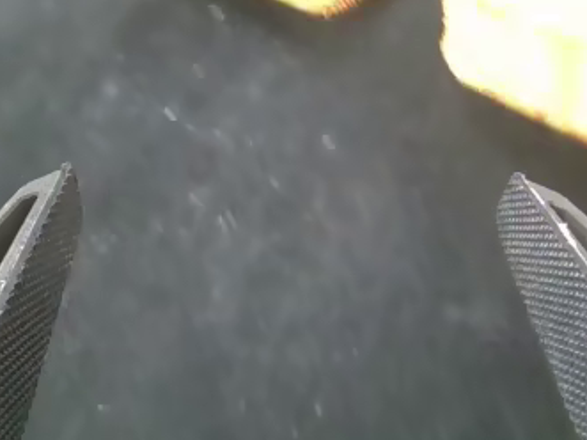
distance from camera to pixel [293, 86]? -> 359 millimeters
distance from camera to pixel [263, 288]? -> 297 millimeters
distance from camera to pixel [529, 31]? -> 257 millimeters
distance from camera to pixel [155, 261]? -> 326 millimeters
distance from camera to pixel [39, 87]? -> 440 millimeters
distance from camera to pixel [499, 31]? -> 272 millimeters
